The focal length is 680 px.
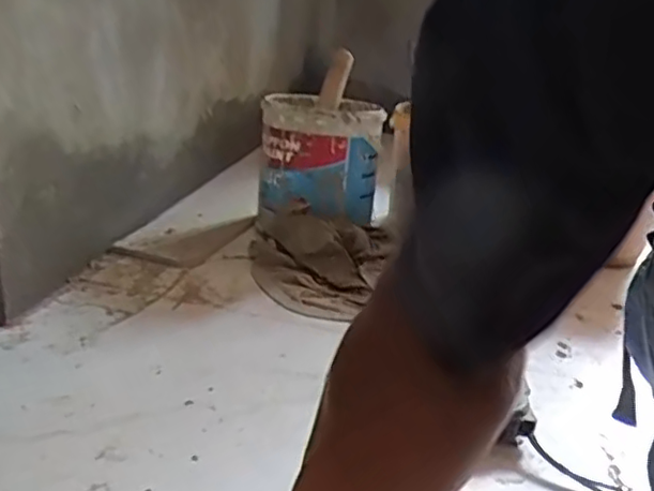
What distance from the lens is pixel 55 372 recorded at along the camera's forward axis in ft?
2.135

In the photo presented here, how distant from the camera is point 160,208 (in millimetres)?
1118

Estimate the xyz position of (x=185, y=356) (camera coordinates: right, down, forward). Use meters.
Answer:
(-0.143, 0.112, 0.695)

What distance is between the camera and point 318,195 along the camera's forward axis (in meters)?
0.987

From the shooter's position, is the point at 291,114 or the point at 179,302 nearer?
the point at 179,302

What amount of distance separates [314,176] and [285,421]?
1.471 feet

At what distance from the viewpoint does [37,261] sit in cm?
90.4

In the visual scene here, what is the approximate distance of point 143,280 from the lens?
855mm

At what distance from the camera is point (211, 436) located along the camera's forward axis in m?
0.586

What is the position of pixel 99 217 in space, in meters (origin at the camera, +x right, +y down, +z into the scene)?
(-0.312, -0.039, 0.945)

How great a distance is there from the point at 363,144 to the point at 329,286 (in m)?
0.231

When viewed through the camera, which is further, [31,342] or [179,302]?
[179,302]

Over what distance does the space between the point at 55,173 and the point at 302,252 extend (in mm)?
315

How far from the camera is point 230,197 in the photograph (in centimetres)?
132.0

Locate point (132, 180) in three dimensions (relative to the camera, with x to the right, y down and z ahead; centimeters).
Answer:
(-28.6, -9.5, 101.1)

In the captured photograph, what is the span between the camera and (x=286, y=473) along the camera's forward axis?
1.792 feet

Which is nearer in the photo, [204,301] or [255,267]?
[204,301]

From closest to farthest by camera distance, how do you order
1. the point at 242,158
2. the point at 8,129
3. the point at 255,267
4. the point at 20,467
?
the point at 20,467, the point at 8,129, the point at 255,267, the point at 242,158

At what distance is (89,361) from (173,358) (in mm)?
80

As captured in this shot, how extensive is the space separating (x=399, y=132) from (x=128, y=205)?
0.443 metres

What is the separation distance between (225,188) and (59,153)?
1.783ft

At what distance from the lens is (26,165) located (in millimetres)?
731

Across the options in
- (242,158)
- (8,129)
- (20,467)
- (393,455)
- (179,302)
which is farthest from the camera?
(242,158)
